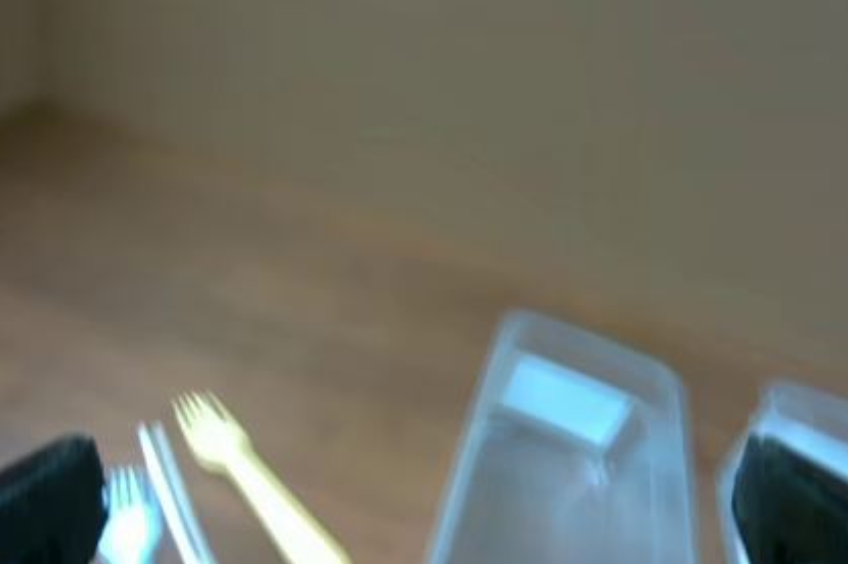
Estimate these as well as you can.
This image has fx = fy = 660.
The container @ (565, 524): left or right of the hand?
right
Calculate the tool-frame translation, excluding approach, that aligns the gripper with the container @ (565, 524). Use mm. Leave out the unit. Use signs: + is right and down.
100, 314
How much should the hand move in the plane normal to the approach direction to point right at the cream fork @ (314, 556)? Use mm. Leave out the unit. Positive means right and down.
-64, 274
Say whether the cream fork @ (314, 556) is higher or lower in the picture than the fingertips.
lower
